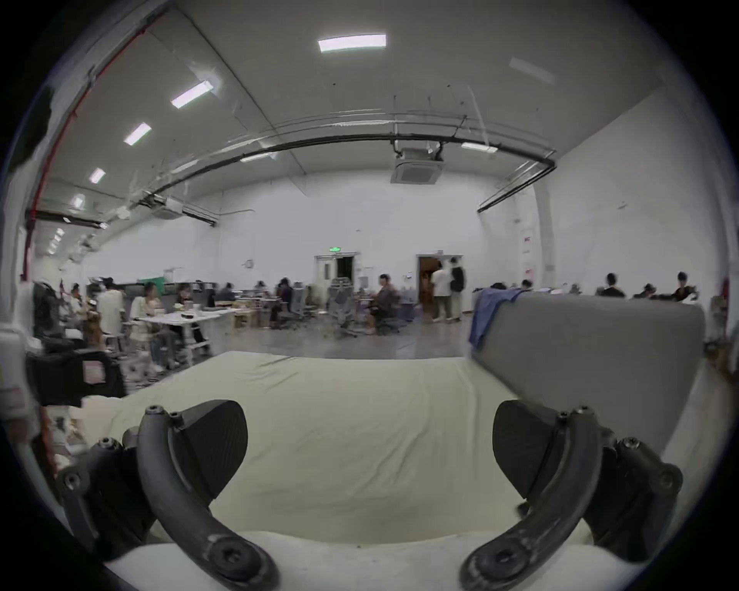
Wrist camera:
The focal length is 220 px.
Where along the depth axis is the point at x=219, y=237, counting from the camera? I need it in feet. Reply in plain English.
Measured from the camera, the point at x=219, y=237 is 25.1 ft away.

Between the point at x=228, y=131 and the point at x=475, y=204, which is at greater depth? Reply in plain English.
Out of the point at x=228, y=131 and the point at x=475, y=204, the one further from the camera is the point at x=475, y=204.

Camera-to-point at x=336, y=256 range? I need it in feet. Reply in plain English.
The photo places the point at x=336, y=256 at a depth of 24.7 ft.

In three-dimensional space, how far apart are the point at x=219, y=237 and the point at x=268, y=126? I need it in feet. Reply in plain English.
Going straight from the point at x=219, y=237 to the point at x=268, y=126 covers 18.0 ft.

What depth does the camera see the point at x=279, y=153 at? I need it in feet. Reply in plain English.
Along the camera's viewing axis, the point at x=279, y=153 is 17.1 ft out.

